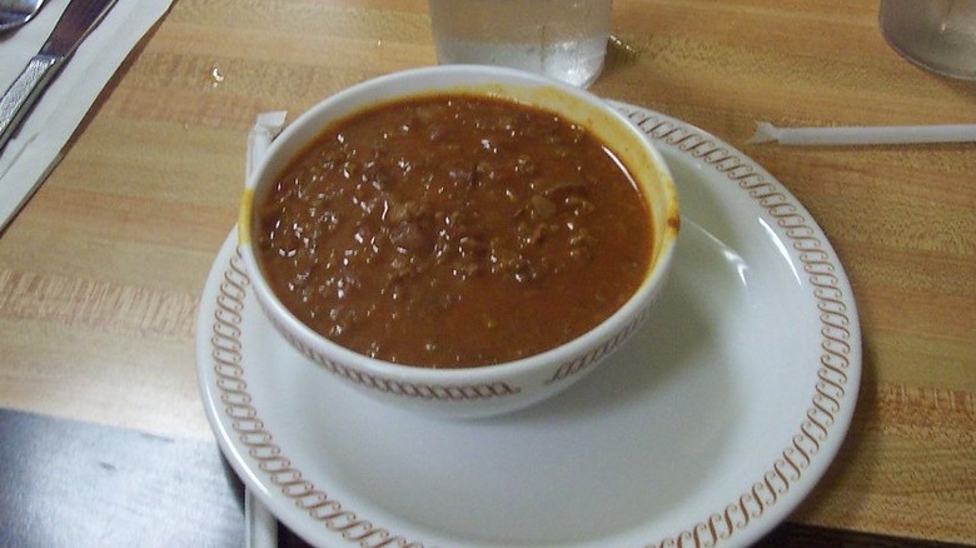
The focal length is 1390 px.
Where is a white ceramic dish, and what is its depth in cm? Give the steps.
Position in the image: (493, 377)
Edge pixels: (253, 287), (677, 212)
Apparent span = √((677 - 253)² + (287 - 212)²) = 431 px
Actual span ≈ 13.8 cm
Depth = focal length × actual span / apparent span = 1390 × 13.8 / 431 = 44.5 cm
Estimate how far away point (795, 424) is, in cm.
45.0
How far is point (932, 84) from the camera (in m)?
0.61
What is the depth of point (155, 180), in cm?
58.3
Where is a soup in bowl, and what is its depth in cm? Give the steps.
Position in the image: (457, 238)
Edge pixels: (239, 242), (678, 227)
Apparent span = √((678 - 239)² + (242 - 227)²) = 439 px
Actual span ≈ 14.8 cm
Depth = focal length × actual span / apparent span = 1390 × 14.8 / 439 = 46.9 cm
